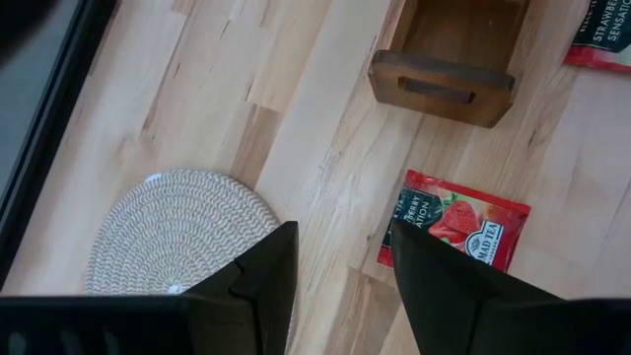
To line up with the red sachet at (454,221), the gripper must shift right.
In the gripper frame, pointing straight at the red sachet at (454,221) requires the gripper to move down.
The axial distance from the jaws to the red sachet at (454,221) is 8.5 cm.
